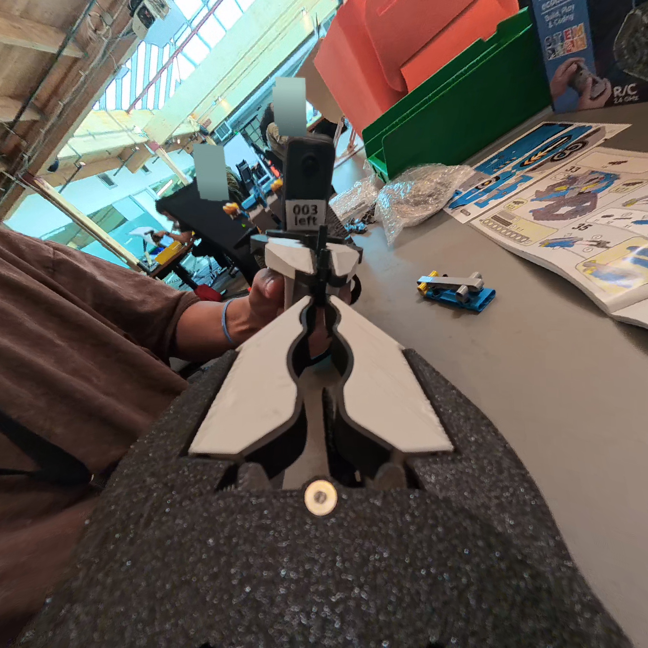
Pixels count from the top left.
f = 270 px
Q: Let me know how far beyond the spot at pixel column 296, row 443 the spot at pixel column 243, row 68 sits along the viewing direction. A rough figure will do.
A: Approx. 192 in
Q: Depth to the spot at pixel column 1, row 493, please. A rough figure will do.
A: Approx. 8 in
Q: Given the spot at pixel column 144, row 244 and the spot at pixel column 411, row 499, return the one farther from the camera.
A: The spot at pixel column 144, row 244
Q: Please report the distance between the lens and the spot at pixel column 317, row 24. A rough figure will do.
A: Approx. 151 in
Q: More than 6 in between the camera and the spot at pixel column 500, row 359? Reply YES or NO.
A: YES
